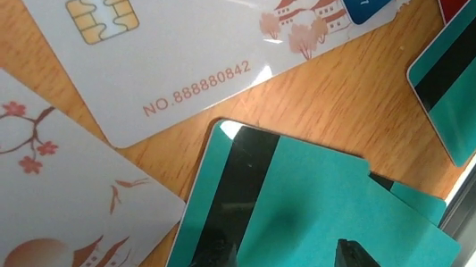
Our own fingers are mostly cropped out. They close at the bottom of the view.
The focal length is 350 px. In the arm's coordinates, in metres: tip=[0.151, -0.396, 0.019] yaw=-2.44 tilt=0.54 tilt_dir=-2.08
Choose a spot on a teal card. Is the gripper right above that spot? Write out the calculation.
Teal card: at (304, 192)
Where the gripper would land: (268, 241)
Offset right in the picture ≈ 0.012 m
Offset up in the picture ≈ 0.013 m
Picture right, in the arm's axes = (cos(yaw), sin(yaw)) = (cos(-2.44), sin(-2.44)) = (-0.764, -0.645)
Picture up, in the arm's axes = (-sin(yaw), cos(yaw)) = (0.645, -0.764)
Move = offset right × picture right + offset up × picture up = 0.012 × (-0.764, -0.645) + 0.013 × (0.645, -0.764) = (-0.001, -0.018) m
Target = tip + move = (0.151, -0.396) + (-0.001, -0.018) = (0.150, -0.414) m
Length of the move = √((-0.001)² + (-0.018)²) = 0.018 m
Lined up (within 0.02 m)? 0.018 < 0.02, so yes
